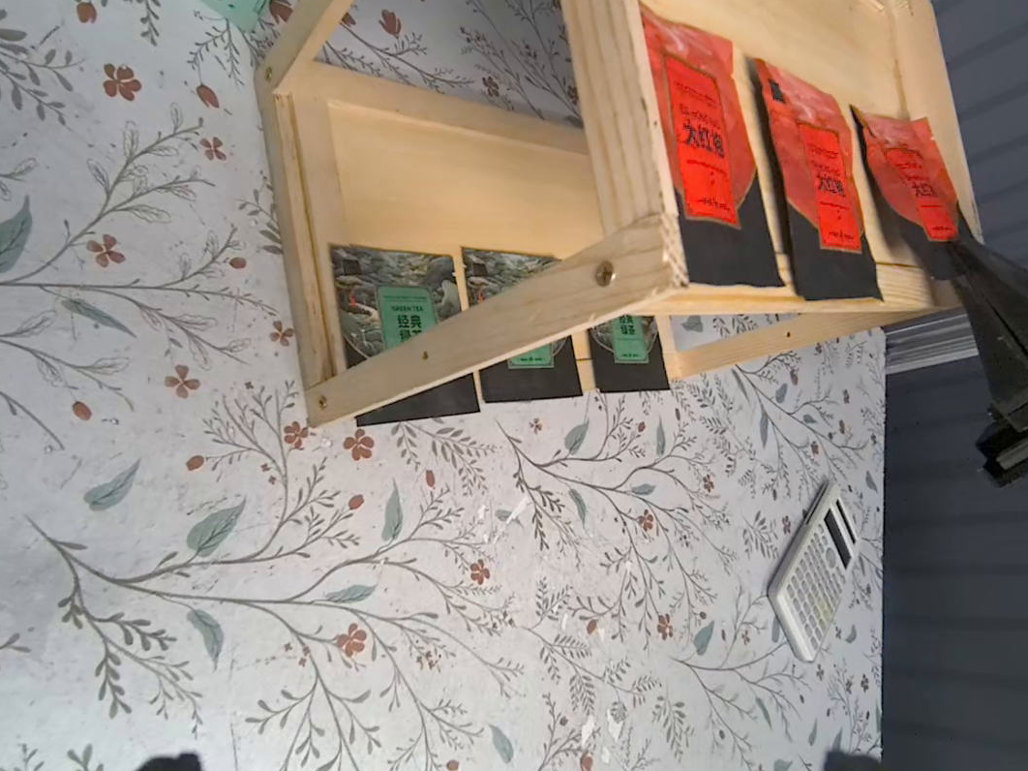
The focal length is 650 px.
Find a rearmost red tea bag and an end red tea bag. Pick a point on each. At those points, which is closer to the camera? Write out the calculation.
Rearmost red tea bag: at (914, 191), depth: about 32.6 cm
End red tea bag: at (810, 131), depth: about 26.3 cm
Comparison: 26.3 < 32.6
Answer: end red tea bag
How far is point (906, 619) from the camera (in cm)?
76.2
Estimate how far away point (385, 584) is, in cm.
35.4
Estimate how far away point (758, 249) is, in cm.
22.7
